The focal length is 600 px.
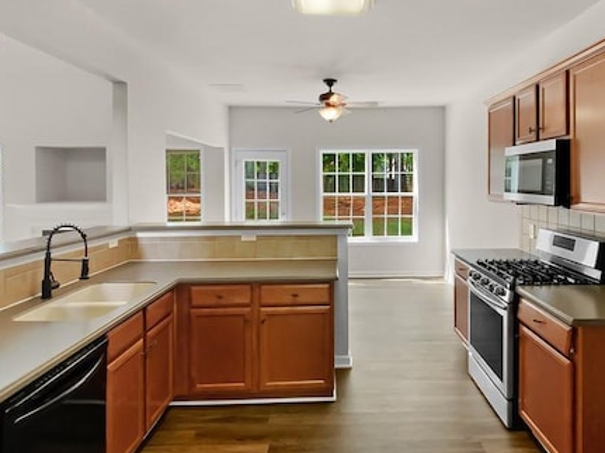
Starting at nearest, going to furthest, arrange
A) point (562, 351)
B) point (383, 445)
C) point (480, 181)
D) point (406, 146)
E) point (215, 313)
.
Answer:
point (562, 351), point (383, 445), point (215, 313), point (480, 181), point (406, 146)

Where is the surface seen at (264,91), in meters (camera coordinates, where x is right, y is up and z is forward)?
(-0.47, 1.69, 7.70)

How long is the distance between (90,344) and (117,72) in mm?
2910

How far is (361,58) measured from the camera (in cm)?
563

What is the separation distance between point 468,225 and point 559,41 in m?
3.35

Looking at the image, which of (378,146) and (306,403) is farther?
(378,146)

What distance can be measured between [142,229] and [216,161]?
4.75 m

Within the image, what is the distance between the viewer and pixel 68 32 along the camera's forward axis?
153 inches

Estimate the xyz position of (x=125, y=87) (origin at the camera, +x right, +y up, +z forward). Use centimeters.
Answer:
(-142, 111, 502)

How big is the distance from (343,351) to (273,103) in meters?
4.96

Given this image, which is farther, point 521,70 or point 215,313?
point 521,70

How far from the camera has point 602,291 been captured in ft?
10.1

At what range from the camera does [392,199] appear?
31.3 feet

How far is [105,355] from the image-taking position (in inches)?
103

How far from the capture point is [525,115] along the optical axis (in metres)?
3.91

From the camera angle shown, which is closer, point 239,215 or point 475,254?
point 475,254

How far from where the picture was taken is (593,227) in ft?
11.8

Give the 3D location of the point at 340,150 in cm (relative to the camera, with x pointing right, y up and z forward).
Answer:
(60, 118, 942)

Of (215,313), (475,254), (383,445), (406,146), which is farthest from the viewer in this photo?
(406,146)

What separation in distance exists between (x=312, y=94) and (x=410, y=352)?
13.2ft

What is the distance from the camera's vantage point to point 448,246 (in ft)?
29.9

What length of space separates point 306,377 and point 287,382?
132 mm

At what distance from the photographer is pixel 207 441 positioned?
11.1 feet
